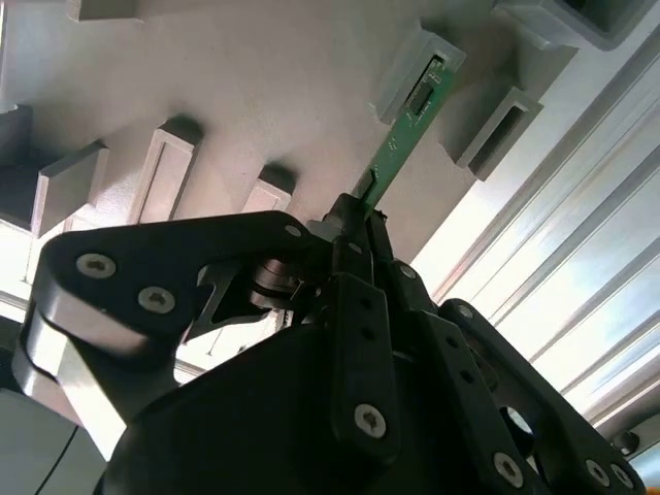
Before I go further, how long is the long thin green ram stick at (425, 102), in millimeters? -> 57mm
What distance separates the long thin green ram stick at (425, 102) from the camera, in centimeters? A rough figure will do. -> 15cm
